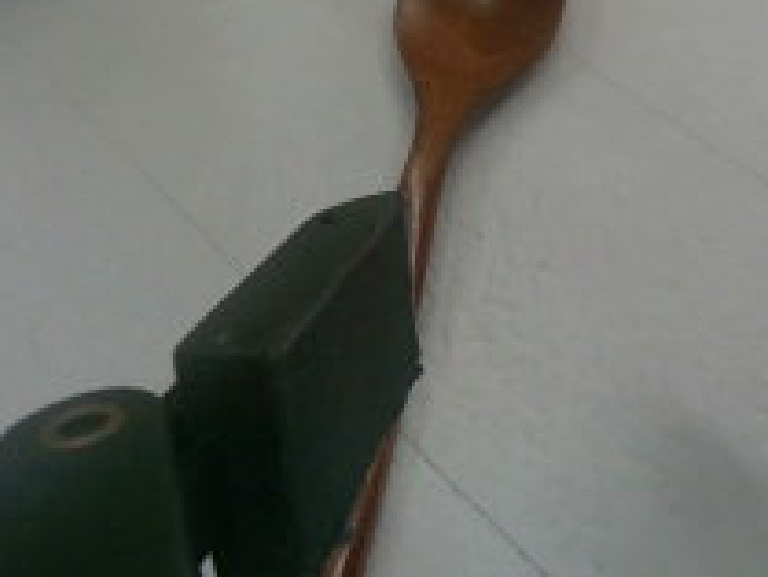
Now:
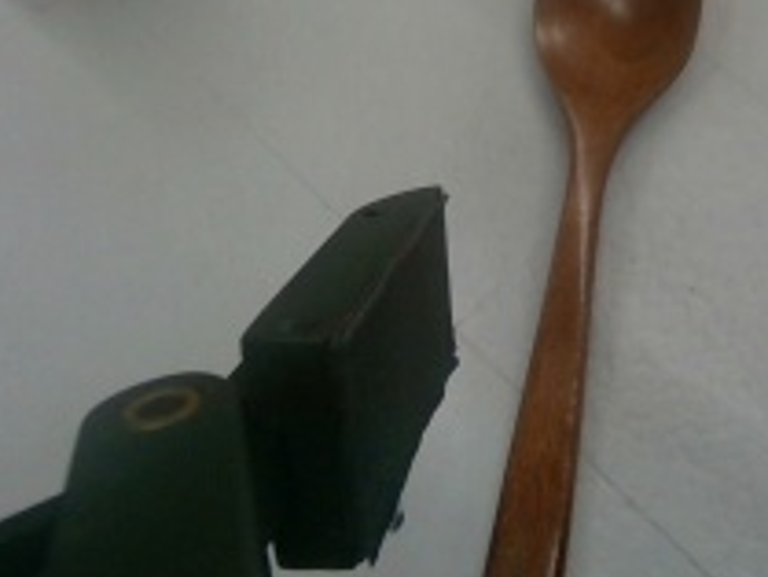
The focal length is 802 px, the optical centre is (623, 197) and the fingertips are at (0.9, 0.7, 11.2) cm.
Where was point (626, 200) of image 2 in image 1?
[479, 180]
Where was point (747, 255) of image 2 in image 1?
[604, 231]
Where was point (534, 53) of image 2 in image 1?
[394, 48]
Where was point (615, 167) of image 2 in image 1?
[468, 144]
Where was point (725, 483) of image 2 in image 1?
[567, 464]
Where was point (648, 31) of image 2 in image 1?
[510, 26]
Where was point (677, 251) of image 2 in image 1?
[530, 228]
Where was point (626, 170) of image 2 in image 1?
[481, 152]
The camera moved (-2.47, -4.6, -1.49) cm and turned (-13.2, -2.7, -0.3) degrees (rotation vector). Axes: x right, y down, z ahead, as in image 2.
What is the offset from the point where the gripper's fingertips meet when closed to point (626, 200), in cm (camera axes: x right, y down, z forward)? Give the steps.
Same point in image 1: (479, 180)
Lens distortion: small
With the camera's turn undone = (479, 180) rotated by (13.2, 2.7, 0.3) degrees = (514, -9)
Disparity in y = -9 − 200 = -209 px
Pixels from centre = -9 − 197 = -206 px
Depth = (focal length × move down − pixels from centre × move ahead) ÷ disparity = (802 × (-4.6) − (-206) × (-1.49)) ÷ (-209) = (-3689.2 − 306.94) ÷ (-209) = -3996.14 ÷ (-209) = 19.1 cm
Right of the camera = (x − centre x) × depth ÷ focal length = (626 − 623) × 19.1 ÷ 802 = 0.1 cm
Down from the camera = (y − centre y) × depth ÷ focal length = (200 − 197) × 19.1 ÷ 802 = 0.1 cm
From the fingertips = (right, down, depth) − fingertips = (0.1, 0.1, 19.1) − (0.9, 0.7, 11.2) = (-0.8, -0.6, 7.9) cm
Between the fingers? no
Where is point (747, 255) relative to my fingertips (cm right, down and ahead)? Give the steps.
Same point in image 1: (604, 231)
Lens distortion: small
With the camera's turn undone = (604, 231) rotated by (13.2, 2.7, 0.3) degrees = (642, 44)
Disparity in y = 44 − 255 = -211 px
Pixels from centre = 44 − 197 = -153 px
Depth = (focal length × move down − pixels from centre × move ahead) ÷ disparity = (802 × (-4.6) − (-153) × (-1.49)) ÷ (-211) = (-3689.2 − 227.97) ÷ (-211) = -3917.17 ÷ (-211) = 18.6 cm
Right of the camera = (x − centre x) × depth ÷ focal length = (747 − 623) × 18.6 ÷ 802 = 2.9 cm
Down from the camera = (y − centre y) × depth ÷ focal length = (255 − 197) × 18.6 ÷ 802 = 1.3 cm
From the fingertips = (right, down, depth) − fingertips = (2.9, 1.3, 18.6) − (0.9, 0.7, 11.2) = (2.0, 0.6, 7.4) cm
Between the fingers? no
